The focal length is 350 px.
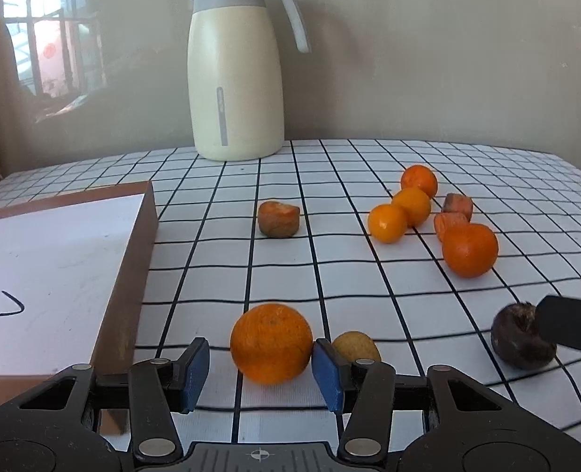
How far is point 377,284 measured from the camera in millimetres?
233

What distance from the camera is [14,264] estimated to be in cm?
25.0

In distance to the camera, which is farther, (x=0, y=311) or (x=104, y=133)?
(x=104, y=133)

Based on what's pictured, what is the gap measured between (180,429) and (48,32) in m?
0.706

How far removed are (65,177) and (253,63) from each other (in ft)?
1.125

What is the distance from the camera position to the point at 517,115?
0.577m

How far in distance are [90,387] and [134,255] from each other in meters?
0.144

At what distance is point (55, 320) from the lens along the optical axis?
193mm

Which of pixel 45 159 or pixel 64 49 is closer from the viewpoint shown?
pixel 64 49

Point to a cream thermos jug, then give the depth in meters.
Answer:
[235,79], 0.417 meters

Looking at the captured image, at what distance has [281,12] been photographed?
19.33 inches

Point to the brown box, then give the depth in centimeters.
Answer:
(129, 285), 18.8 centimeters

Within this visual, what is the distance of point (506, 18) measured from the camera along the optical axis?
486 mm

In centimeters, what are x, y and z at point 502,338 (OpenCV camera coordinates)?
(11.7, 5.3, 16.0)

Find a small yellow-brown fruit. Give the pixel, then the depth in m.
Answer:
[355,347], 0.144 m

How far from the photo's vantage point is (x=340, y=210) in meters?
0.331

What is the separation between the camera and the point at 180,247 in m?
0.280

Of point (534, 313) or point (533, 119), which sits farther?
point (533, 119)

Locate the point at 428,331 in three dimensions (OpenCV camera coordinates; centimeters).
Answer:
(8.2, 5.5, 19.1)

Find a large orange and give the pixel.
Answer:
[271, 344]

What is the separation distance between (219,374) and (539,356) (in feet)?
0.569
